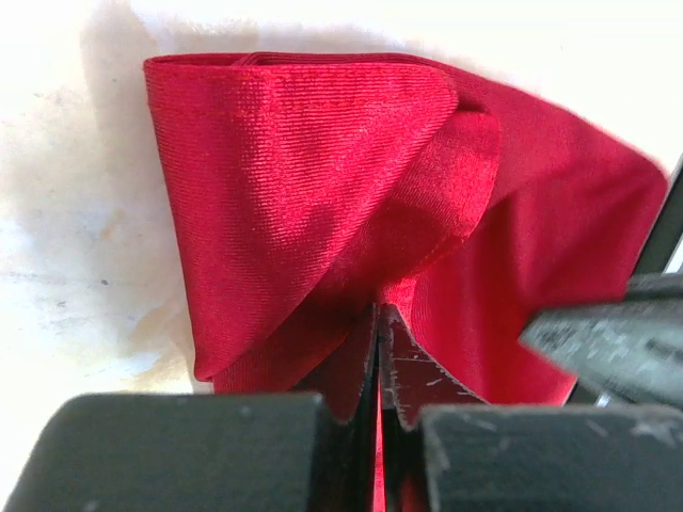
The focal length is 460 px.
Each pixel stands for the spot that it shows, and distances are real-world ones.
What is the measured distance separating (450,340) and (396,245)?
4.9 centimetres

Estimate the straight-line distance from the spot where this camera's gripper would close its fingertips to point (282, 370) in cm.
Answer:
3.8

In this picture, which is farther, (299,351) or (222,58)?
(299,351)

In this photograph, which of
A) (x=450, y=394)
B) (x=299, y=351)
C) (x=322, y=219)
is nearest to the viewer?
(x=450, y=394)

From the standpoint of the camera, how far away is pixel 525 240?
14.1cm

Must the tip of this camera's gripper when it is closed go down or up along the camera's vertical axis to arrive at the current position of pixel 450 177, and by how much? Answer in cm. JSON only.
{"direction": "up", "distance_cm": 4.0}

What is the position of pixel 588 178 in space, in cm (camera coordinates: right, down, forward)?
(8.1, -2.5, 14.5)

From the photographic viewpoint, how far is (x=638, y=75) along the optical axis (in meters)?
0.21

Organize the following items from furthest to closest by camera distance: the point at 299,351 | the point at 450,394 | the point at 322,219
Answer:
the point at 299,351 > the point at 322,219 > the point at 450,394

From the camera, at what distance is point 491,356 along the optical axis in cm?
15.6

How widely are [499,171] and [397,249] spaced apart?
41mm

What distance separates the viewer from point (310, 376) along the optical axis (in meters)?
0.09

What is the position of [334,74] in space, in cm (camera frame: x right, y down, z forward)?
(-0.1, -3.4, 8.7)

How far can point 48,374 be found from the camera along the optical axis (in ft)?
0.32

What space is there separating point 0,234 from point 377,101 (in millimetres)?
72

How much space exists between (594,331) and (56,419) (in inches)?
5.19

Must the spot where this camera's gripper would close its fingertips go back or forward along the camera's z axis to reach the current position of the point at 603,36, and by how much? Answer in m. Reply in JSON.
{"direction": "forward", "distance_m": 0.027}

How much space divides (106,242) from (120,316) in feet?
0.06

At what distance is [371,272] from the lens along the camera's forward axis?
0.13 metres

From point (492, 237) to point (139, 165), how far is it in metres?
0.10

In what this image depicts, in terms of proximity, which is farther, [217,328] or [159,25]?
[217,328]

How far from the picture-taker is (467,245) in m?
0.14

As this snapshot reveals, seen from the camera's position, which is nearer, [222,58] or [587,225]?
[222,58]

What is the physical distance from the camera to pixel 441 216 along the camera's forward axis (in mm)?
122

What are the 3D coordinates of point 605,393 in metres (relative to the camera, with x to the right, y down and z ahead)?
(0.083, 0.043, 0.138)

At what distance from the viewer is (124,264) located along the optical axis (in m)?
0.10

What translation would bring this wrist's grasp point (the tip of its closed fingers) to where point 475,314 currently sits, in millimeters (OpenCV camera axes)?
(32, 0, 3)
